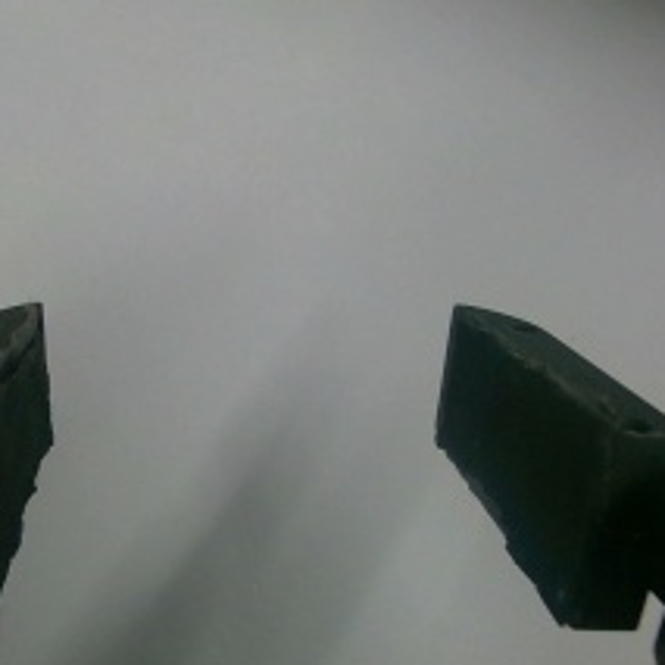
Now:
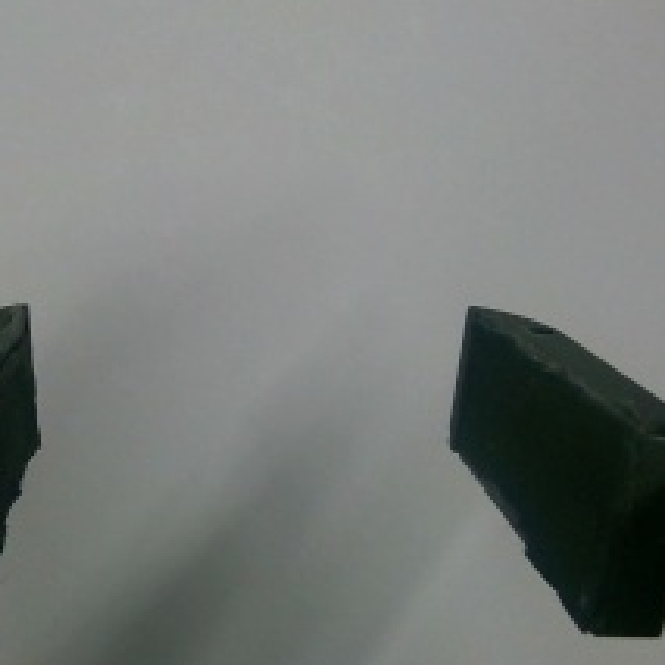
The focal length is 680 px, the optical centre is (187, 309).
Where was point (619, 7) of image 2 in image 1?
[500, 49]
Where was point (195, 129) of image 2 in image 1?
[97, 198]
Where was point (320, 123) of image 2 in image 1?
[220, 183]
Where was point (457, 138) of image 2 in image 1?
[354, 190]
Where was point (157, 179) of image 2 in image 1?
[61, 254]
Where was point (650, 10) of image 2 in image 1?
[529, 50]
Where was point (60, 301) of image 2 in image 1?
out of view
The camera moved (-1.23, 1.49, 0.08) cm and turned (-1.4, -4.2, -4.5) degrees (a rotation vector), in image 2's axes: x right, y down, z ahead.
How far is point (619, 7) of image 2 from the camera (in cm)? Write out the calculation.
Same point in image 1: (500, 49)
Lens distortion: small
With the camera's turn undone = (500, 49) rotated by (1.4, 4.2, 4.5) degrees = (587, 48)
Disparity in y = 48 - 7 = 41 px
Pixels from centre = 48 - 309 = -261 px
Depth = (focal length * move down - pixels from centre * move ahead) / disparity = (680 * 1.49 - (-261) * 0.08) / 41 = (1013.2 - (-20.88)) / 41 = 1034.08 / 41 = 25.2 cm
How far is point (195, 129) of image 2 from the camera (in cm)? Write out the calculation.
Same point in image 1: (97, 198)
Lens distortion: small
With the camera's turn undone = (97, 198) rotated by (1.4, 4.2, 4.5) degrees = (157, 177)
Disparity in y = 177 - 129 = 48 px
Pixels from centre = 177 - 309 = -132 px
Depth = (focal length * move down - pixels from centre * move ahead) / disparity = (680 * 1.49 - (-132) * 0.08) / 48 = (1013.2 - (-10.56)) / 48 = 1023.76 / 48 = 21.3 cm
